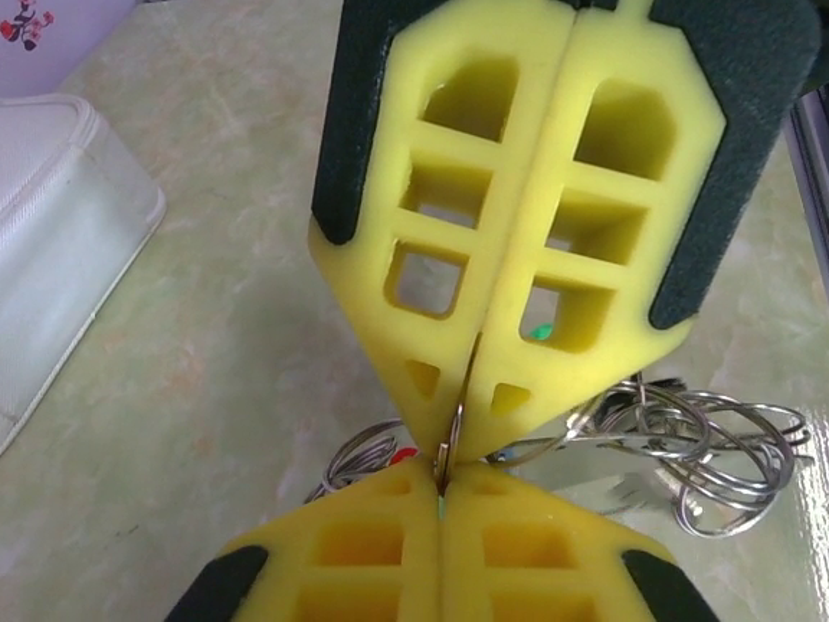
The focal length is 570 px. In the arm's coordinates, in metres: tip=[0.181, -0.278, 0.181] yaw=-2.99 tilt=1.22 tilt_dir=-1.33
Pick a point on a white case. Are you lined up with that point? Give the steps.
White case: pixel (68, 208)
Spot straight below the gripper: (441, 452)
Error right in the picture: about -0.266 m
Error up in the picture: about 0.217 m
Picture right, in the arm's axes = (cos(yaw), sin(yaw)) = (cos(-2.99), sin(-2.99)) = (-0.989, -0.151)
Picture up, in the arm's axes = (-sin(yaw), cos(yaw)) = (0.151, -0.989)
Move = error right * picture right + error up * picture up = -0.266 * (-0.989, -0.151) + 0.217 * (0.151, -0.989) = (0.296, -0.174) m
New position = tip + move = (0.181, -0.278) + (0.296, -0.174) = (0.477, -0.452) m
Distance to move = sqrt(0.296^2 + (-0.174)^2) = 0.343 m
Lined up (within 0.02 m)? 0.343 >= 0.02, so no
